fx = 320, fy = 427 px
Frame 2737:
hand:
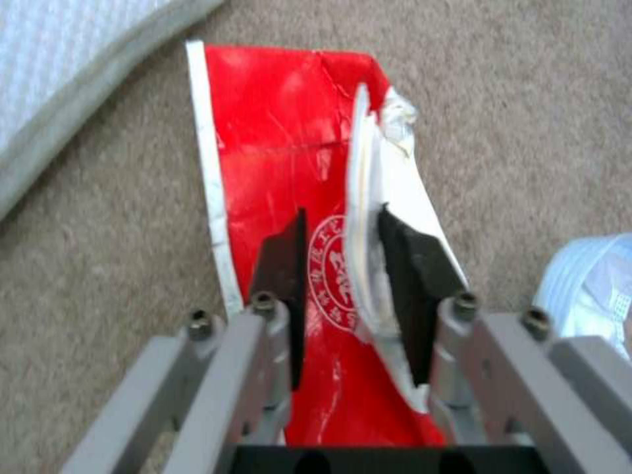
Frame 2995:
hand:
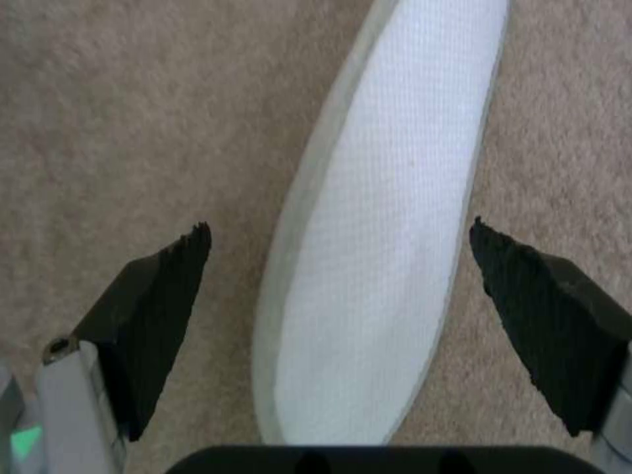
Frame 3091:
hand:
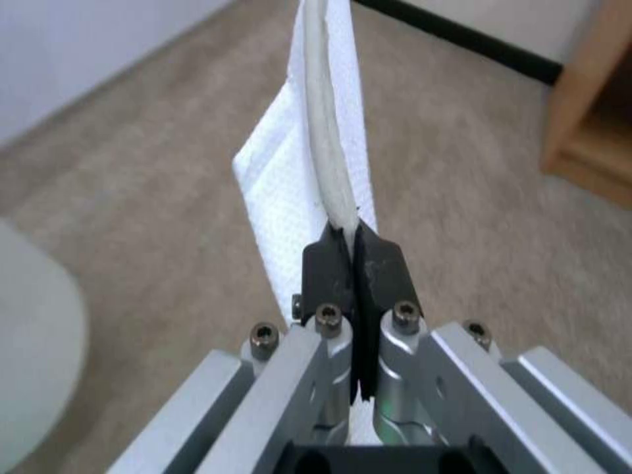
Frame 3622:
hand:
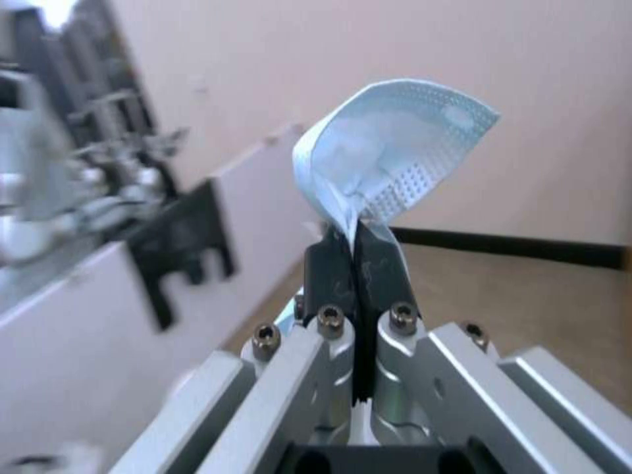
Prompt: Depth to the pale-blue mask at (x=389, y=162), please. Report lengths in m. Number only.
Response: 0.14

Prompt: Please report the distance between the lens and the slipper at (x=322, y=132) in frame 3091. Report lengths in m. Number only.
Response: 0.12

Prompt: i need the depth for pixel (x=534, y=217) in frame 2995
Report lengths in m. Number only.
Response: 0.20

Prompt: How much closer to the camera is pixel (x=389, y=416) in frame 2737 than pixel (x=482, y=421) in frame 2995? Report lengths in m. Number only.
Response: 0.05

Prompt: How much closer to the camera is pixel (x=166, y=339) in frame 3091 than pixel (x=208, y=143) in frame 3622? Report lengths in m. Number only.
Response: 1.27

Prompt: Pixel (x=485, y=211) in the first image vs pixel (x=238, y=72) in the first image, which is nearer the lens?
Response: pixel (x=238, y=72) in the first image

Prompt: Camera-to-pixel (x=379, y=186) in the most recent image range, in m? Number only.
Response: 0.14

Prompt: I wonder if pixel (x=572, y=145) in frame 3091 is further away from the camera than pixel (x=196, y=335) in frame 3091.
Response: Yep

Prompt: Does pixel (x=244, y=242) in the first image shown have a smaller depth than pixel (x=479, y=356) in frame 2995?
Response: Yep

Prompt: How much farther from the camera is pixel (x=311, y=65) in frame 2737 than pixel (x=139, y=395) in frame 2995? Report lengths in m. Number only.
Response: 0.08

